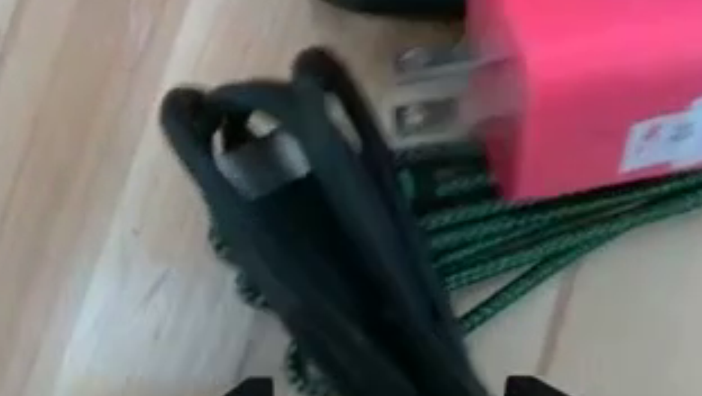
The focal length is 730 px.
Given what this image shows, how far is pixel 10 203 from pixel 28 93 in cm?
2.3

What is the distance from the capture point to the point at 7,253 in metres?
0.142

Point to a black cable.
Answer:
(358, 289)

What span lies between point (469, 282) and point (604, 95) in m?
0.046

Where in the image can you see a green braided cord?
[617, 190]

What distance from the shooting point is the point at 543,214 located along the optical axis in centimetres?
13.8

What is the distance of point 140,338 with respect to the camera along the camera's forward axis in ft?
0.454

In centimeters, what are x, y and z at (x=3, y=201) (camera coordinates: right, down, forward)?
(-7.0, 0.1, 14.4)

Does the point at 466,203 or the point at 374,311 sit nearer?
the point at 374,311

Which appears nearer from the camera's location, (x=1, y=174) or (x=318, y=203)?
(x=318, y=203)

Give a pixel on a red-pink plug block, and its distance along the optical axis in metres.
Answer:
(628, 39), 0.102 metres

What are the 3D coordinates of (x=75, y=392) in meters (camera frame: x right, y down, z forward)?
(-0.053, 0.038, 0.136)

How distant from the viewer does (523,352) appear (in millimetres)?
138

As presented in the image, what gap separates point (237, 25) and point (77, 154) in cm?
4.1

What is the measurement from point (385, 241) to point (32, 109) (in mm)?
81

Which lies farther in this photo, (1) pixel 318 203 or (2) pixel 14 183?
(2) pixel 14 183

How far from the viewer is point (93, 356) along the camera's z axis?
13.8 centimetres

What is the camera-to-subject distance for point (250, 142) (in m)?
0.117

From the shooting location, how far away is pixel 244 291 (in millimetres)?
139

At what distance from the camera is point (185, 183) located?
145 mm
